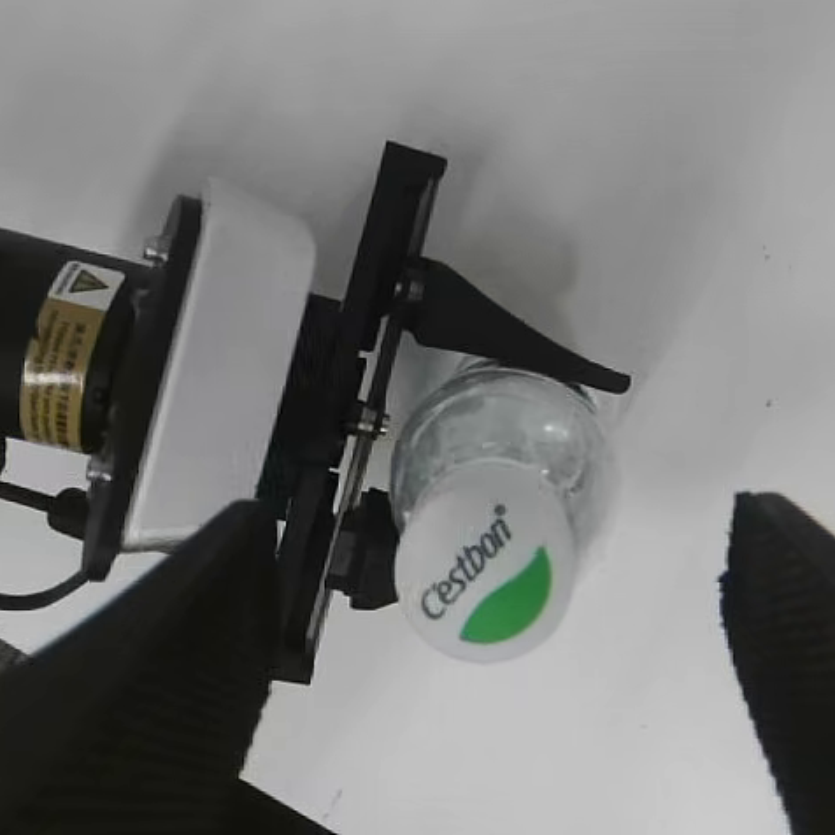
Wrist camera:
Centering the tool tip on the white cap near <485, 572> calls for a sideways translation of 0.3 centimetres left.
The green label near <513, 607> lies roughly 3.1 centimetres from the fingertips.
Along the tool axis, the bottle near <500, 476> sits beyond the tool tip by 3.4 centimetres.
In the wrist camera frame, the gripper points at the white cap near <485, 572> by going down.
